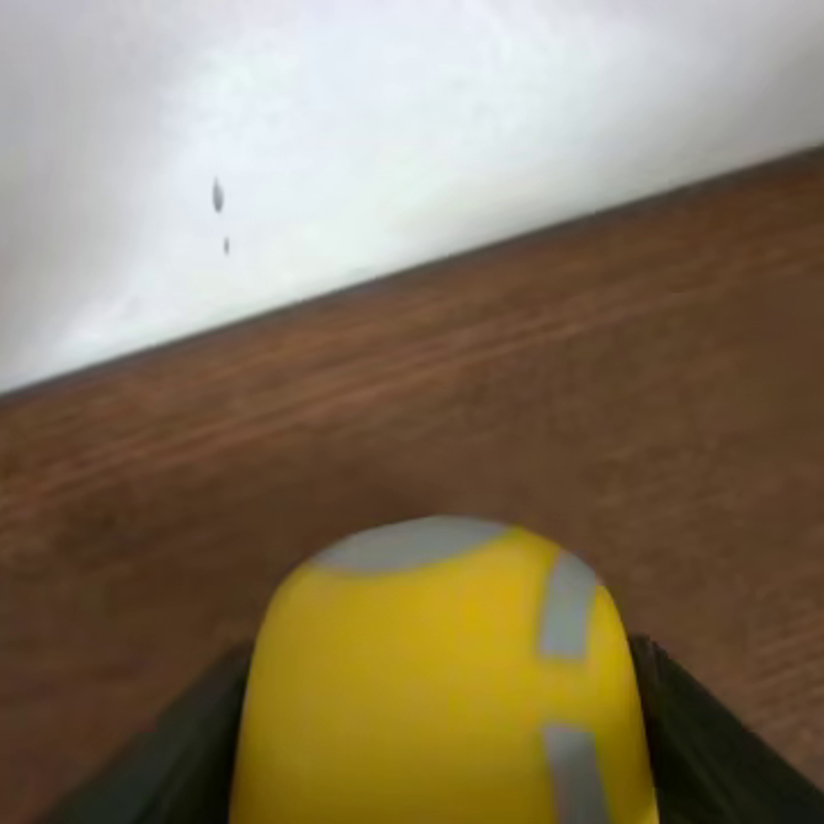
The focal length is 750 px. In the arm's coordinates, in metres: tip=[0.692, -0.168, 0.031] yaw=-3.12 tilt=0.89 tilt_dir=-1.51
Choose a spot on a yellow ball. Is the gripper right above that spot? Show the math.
Yellow ball: at (440, 690)
Spot straight below the gripper: (443, 676)
Error right in the image ~ 0.002 m
Error up in the image ~ -0.003 m
Image right, in the arm's axes = (cos(yaw), sin(yaw)) = (cos(-3.12), sin(-3.12)) = (-1.000, -0.022)
Image up, in the arm's axes = (-sin(yaw), cos(yaw)) = (0.022, -1.000)
Move = error right * image right + error up * image up = 0.002 * (-1.000, -0.022) + (-0.003) * (0.022, -1.000) = (-0.002, 0.003) m
New position = tip + move = (0.692, -0.168) + (-0.002, 0.003) = (0.690, -0.165) m
Length of the move = sqrt((-0.002)**2 + 0.003**2) = 0.004 m
Lined up (within 0.02 m)? 0.004 < 0.02, so yes
